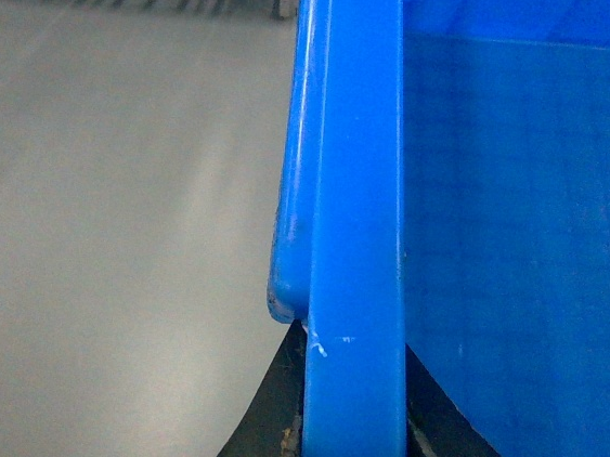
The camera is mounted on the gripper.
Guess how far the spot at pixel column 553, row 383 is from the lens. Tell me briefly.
Roughly 220 mm from the viewpoint.

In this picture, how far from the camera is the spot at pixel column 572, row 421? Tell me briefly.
Approximately 215 mm.

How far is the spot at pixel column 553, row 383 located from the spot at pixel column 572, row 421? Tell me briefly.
Straight line: 19 mm.

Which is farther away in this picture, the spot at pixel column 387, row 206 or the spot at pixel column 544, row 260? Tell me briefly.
The spot at pixel column 544, row 260 sits farther back.

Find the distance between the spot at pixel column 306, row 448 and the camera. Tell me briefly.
Around 61 mm.

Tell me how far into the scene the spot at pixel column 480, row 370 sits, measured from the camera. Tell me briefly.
Maybe 221 mm.

